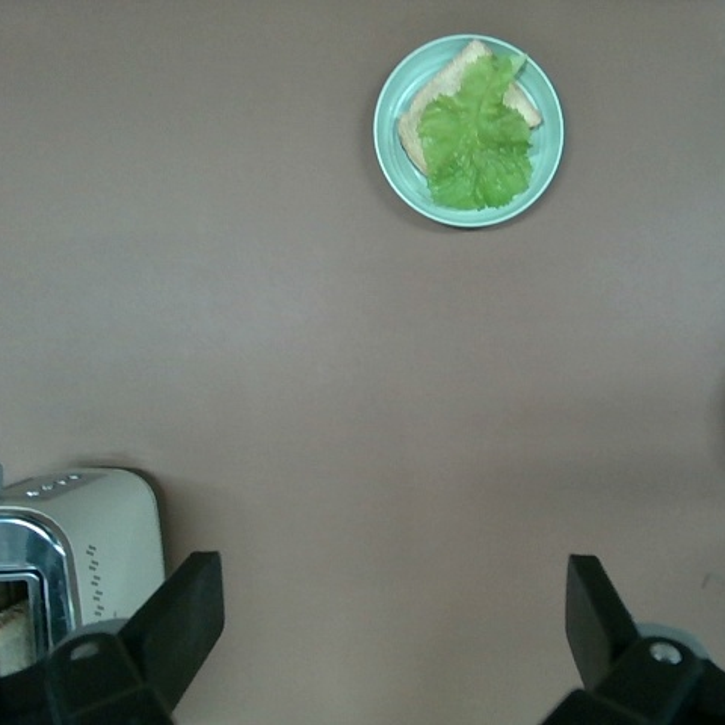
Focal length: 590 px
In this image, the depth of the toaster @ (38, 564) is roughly 0.453 m.
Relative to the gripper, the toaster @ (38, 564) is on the left.
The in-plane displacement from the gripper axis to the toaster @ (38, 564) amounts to 0.297 m left and 0.115 m down.
